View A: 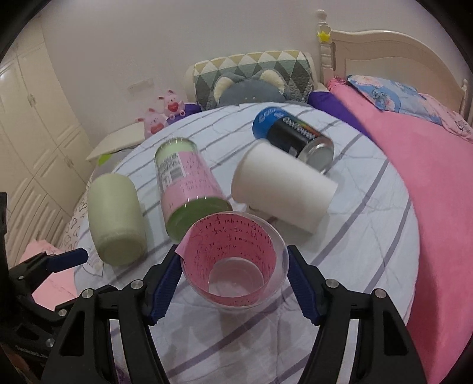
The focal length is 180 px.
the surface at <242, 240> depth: 13.5 centimetres
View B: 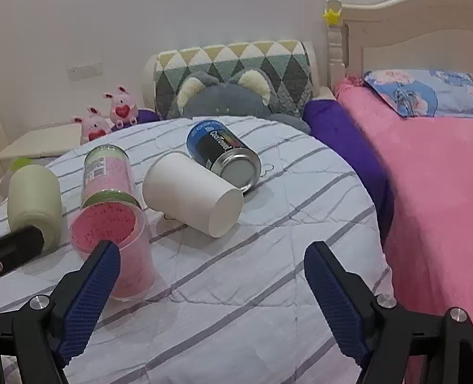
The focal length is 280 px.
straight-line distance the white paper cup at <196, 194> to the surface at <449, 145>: 79.5 centimetres
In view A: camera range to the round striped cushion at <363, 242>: 14.7 centimetres
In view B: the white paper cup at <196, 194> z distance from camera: 26.0 centimetres
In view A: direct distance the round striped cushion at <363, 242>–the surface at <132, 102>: 162.4 centimetres
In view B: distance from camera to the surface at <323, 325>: 19.2 centimetres
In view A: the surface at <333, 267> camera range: 14.2 centimetres
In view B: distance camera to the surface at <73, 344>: 6.5 centimetres
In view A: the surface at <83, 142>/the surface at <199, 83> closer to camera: The surface at <199, 83>
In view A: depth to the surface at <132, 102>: 115.2 centimetres
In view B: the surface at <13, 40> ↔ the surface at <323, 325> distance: 201.8 centimetres
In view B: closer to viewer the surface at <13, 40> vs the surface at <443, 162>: The surface at <443, 162>
